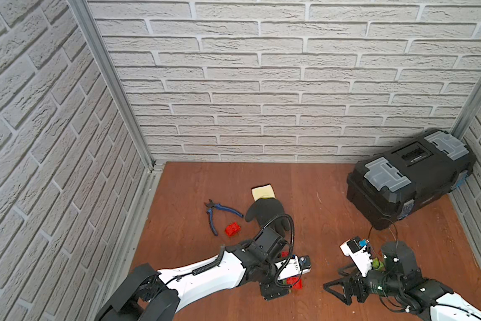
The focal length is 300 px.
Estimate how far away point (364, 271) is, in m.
0.735
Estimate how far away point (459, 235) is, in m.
1.031
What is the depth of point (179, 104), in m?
1.063
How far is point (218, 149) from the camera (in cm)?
122.4
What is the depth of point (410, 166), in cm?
98.5
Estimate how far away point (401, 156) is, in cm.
101.7
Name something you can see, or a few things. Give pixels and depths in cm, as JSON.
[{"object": "black plastic toolbox", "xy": [387, 186], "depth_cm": 92.7}, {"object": "red curved lego brick", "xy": [233, 228], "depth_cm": 101.8}, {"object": "blue handled pliers", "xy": [211, 206], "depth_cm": 107.5}]
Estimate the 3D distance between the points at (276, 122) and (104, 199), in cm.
63.7
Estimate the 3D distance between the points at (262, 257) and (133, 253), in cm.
53.6
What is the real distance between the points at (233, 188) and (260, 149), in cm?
20.1
